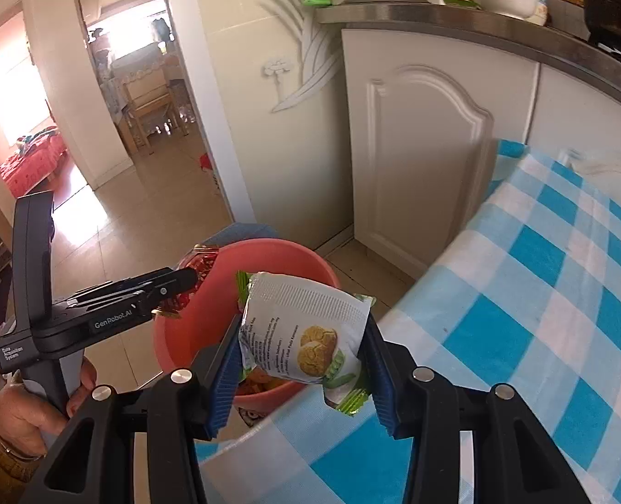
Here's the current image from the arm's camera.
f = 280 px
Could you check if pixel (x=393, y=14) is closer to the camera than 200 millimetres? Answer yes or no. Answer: no
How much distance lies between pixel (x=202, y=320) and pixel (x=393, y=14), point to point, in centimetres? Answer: around 59.1 centimetres
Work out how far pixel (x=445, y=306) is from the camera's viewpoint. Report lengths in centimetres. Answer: around 18.4 centimetres
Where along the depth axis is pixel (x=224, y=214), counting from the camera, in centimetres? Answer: around 130.2 centimetres
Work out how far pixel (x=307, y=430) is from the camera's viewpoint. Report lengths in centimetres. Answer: around 14.2 centimetres
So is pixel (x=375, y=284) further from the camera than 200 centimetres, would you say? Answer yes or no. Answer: no
